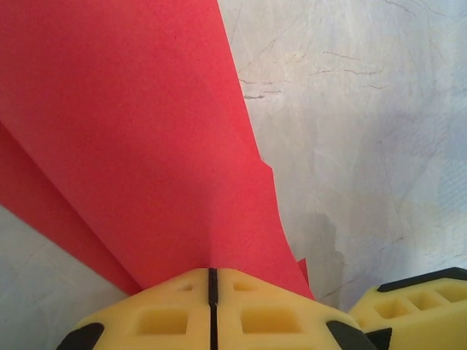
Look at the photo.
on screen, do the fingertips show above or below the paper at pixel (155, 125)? below
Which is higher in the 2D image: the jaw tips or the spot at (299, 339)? the jaw tips
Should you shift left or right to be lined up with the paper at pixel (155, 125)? left
